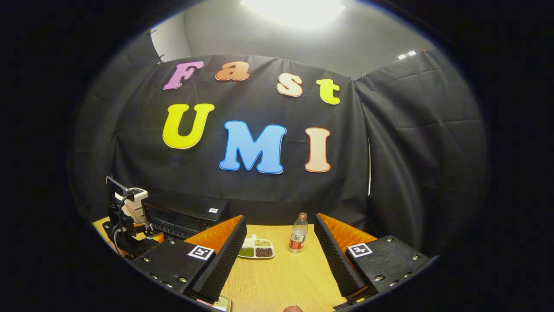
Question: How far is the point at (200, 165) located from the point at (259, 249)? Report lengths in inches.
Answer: 22.0 in.

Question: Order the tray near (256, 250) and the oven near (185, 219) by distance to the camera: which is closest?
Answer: The oven.

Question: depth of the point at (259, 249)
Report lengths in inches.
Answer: 17.4 in.

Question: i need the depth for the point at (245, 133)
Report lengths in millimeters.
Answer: 718 mm.

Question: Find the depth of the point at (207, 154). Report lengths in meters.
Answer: 0.675 m.

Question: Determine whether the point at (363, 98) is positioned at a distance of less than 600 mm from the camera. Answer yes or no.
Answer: No.

